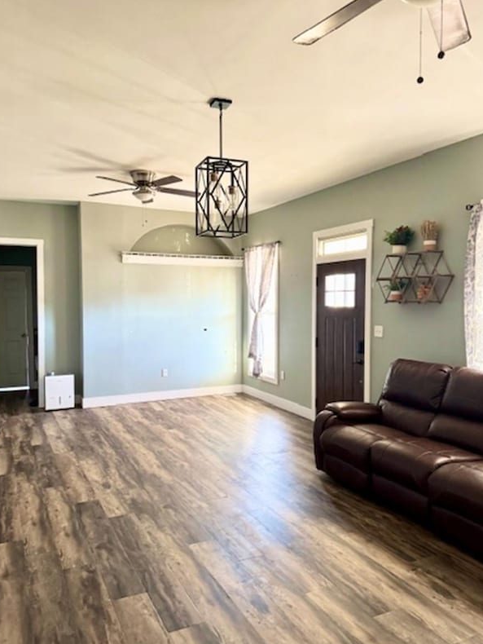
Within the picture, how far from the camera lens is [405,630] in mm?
2185

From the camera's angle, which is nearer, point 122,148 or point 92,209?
point 122,148

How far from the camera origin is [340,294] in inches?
218

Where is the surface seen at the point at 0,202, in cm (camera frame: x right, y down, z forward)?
(-337, -167, 654)

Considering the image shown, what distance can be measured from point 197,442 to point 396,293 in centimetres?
260

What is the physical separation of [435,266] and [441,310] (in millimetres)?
412

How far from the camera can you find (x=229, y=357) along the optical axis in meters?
7.81

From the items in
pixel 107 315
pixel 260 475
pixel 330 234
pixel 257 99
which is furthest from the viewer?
pixel 107 315

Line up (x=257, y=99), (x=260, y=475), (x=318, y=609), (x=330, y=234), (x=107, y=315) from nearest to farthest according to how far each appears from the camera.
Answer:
(x=318, y=609), (x=257, y=99), (x=260, y=475), (x=330, y=234), (x=107, y=315)

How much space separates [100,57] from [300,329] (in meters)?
4.30

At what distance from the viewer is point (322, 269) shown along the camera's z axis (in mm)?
5828

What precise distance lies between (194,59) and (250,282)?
4.85 meters

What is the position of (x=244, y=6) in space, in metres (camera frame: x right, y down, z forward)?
(0.02, -1.48, 2.20)

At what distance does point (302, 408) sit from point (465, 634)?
412cm

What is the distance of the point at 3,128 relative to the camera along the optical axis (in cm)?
373

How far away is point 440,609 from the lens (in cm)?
234

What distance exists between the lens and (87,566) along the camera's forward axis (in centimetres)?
273

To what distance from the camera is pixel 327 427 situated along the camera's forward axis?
4.06 meters

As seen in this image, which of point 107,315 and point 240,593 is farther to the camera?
point 107,315

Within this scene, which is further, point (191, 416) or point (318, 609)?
point (191, 416)

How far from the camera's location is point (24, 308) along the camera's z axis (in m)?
8.56

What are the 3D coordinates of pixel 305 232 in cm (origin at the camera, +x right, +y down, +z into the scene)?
(83, -117, 616)

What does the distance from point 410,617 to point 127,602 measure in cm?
140
